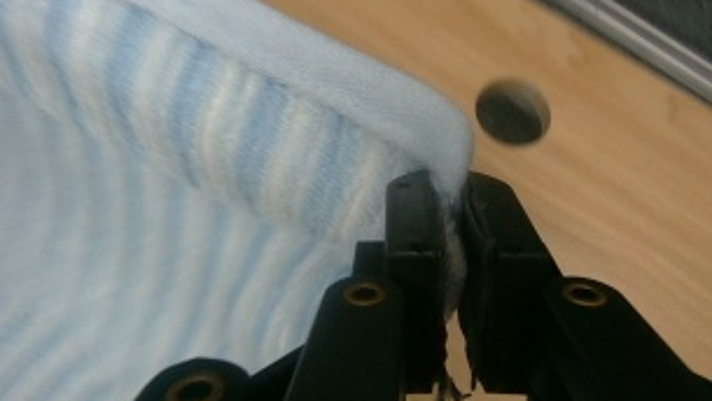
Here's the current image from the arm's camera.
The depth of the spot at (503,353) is 0.080 metres.
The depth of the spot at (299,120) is 0.171 metres.
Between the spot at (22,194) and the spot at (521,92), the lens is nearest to the spot at (22,194).
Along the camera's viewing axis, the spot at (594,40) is 0.338 metres out.
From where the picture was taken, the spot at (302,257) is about 0.237 metres away.
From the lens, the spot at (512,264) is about 0.076 metres away.
